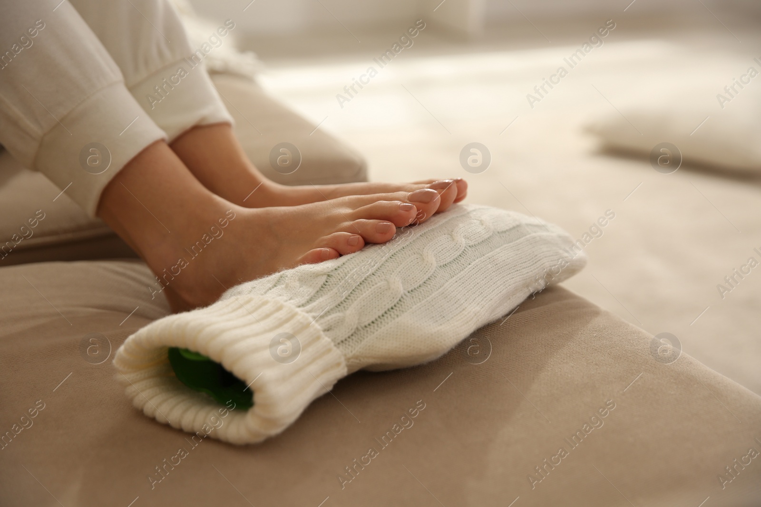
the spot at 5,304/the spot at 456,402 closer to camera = The spot at 456,402
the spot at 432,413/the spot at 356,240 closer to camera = The spot at 432,413
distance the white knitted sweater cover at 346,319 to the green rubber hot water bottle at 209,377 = 3.1 inches
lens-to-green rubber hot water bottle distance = 16.7 inches
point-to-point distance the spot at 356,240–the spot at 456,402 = 4.6 inches
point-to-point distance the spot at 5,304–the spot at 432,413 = 11.5 inches
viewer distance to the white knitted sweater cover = 17.4 inches
